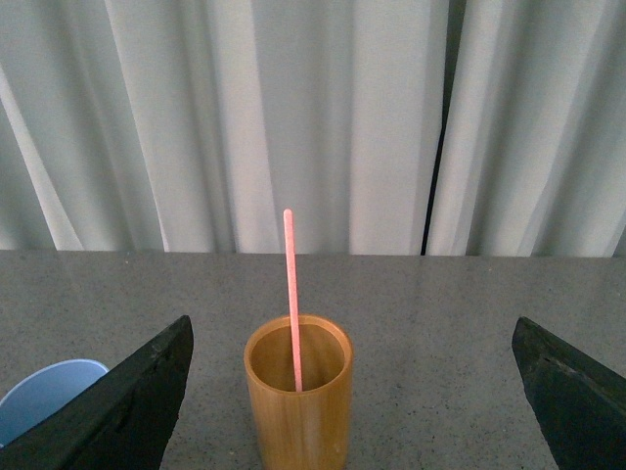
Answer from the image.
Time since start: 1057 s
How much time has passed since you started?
1057 seconds have passed since the start.
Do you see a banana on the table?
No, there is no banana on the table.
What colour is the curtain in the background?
Light grey
So how far away from us is point [49, 23] in this picture? Give it in m.
0.499 meters.
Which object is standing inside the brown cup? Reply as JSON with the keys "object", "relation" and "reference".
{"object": "pink stick", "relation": "in", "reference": "brown cup"}
